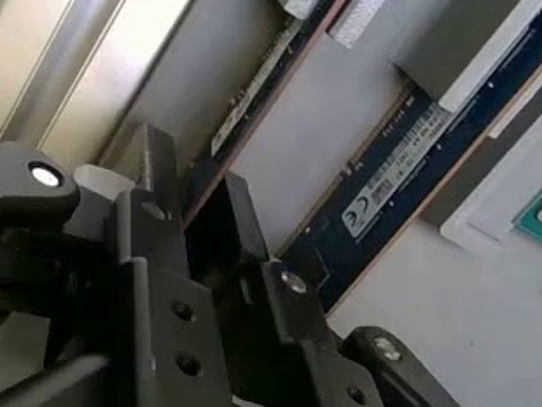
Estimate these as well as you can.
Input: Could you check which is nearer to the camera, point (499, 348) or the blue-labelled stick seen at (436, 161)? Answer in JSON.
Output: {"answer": "blue-labelled stick seen at (436, 161)"}
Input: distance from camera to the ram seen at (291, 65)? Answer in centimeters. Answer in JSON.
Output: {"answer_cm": 12.6}
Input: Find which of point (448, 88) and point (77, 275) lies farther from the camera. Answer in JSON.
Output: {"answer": "point (448, 88)"}
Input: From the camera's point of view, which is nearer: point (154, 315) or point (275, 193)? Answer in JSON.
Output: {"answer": "point (154, 315)"}
